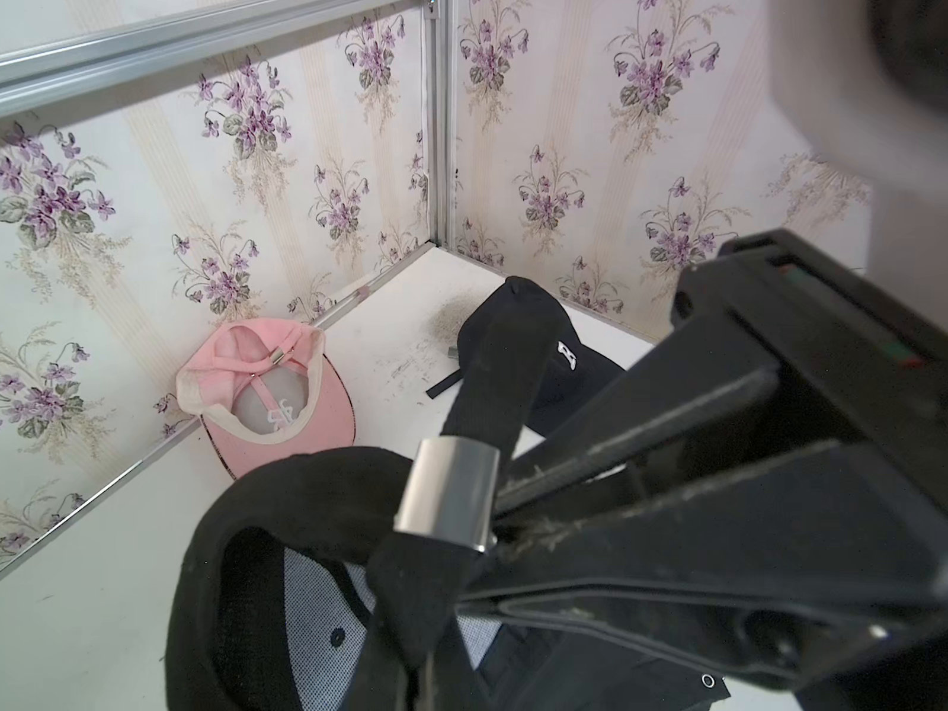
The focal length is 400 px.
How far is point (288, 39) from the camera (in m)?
0.483
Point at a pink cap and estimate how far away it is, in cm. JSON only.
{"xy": [294, 416], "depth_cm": 54.4}
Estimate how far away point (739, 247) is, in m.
0.101
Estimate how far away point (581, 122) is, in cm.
58.0
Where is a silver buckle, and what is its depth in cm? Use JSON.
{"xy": [448, 495], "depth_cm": 7.8}
